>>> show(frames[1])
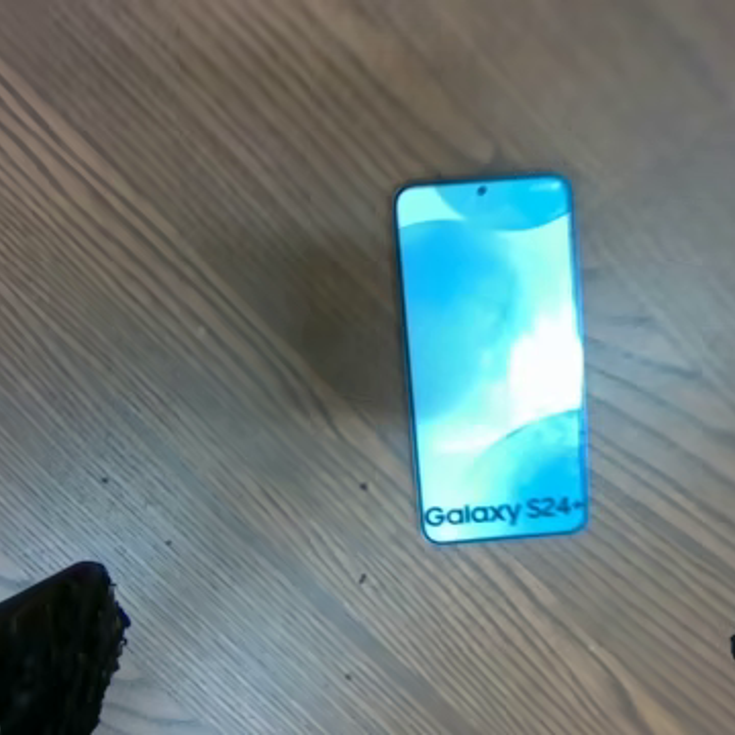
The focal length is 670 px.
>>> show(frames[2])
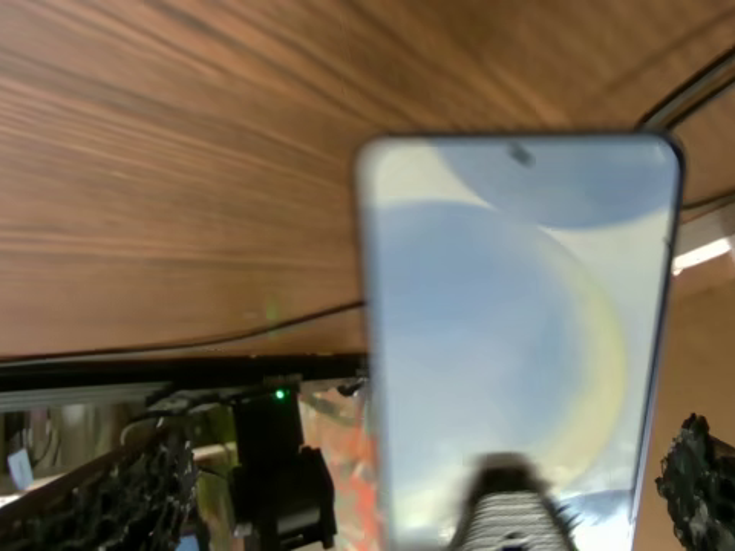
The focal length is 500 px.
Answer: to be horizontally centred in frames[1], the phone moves left.
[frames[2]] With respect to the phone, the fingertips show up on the left side of the frame.
